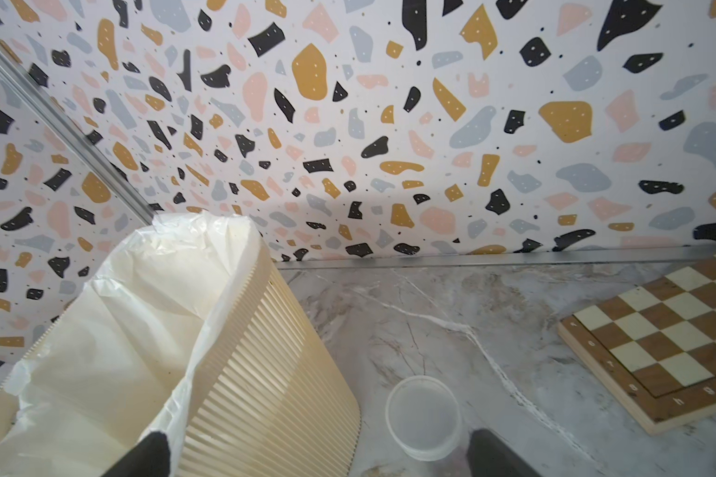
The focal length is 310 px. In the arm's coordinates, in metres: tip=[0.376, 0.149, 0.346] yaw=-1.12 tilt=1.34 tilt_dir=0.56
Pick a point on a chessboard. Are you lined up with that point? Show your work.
Chessboard: at (676, 330)
Where the gripper would land if lowered vertically: below the image
Gap right in the image: about 0.267 m
Gap up in the image: about 0.166 m
Image right, in the arm's axes = (cos(yaw), sin(yaw)) = (cos(-1.12), sin(-1.12)) = (0.436, -0.900)
Image up, in the arm's axes = (-sin(yaw), cos(yaw)) = (0.900, 0.436)
Move = gap right * image right + gap up * image up = 0.267 * (0.436, -0.900) + 0.166 * (0.900, 0.436) = (0.266, -0.168) m
Goal = tip + move = (0.376, 0.149) + (0.266, -0.168) = (0.642, -0.019) m
Length of the move = sqrt(0.266^2 + (-0.168)^2) = 0.315 m
Lined up (within 0.02 m)? 0.315 >= 0.02, so no
